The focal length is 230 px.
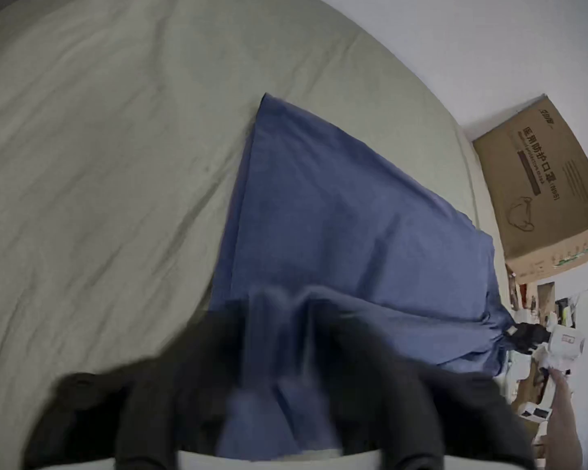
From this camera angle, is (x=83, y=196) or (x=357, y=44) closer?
(x=83, y=196)

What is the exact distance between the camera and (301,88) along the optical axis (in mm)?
232

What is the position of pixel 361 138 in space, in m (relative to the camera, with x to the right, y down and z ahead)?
(0.086, -0.119, 0.264)

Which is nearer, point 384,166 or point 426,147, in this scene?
point 384,166

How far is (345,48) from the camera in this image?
360mm

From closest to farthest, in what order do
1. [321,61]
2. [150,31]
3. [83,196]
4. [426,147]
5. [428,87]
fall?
1. [83,196]
2. [150,31]
3. [321,61]
4. [426,147]
5. [428,87]

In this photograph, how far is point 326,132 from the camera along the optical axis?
8.60 inches

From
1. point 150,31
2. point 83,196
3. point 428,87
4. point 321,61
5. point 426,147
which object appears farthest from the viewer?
point 428,87

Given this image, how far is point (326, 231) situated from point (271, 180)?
0.213 feet

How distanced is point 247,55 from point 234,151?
14.6cm

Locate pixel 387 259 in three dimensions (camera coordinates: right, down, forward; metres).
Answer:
(0.098, 0.028, 0.230)

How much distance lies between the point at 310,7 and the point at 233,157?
0.550 metres

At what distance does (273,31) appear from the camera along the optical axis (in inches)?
9.83

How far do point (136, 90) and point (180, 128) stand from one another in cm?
5.7

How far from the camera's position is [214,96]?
0.554ft

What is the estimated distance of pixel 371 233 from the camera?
22.8 centimetres

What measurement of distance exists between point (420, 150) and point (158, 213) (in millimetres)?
417

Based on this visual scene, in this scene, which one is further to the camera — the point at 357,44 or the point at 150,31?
the point at 357,44

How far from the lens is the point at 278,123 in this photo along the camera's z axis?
19.5 cm

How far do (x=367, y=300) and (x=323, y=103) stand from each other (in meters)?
0.223

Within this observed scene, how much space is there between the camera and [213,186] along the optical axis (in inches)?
5.96

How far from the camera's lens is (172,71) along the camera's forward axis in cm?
15.2

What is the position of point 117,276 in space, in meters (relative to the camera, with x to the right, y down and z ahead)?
(-0.101, 0.027, 0.107)
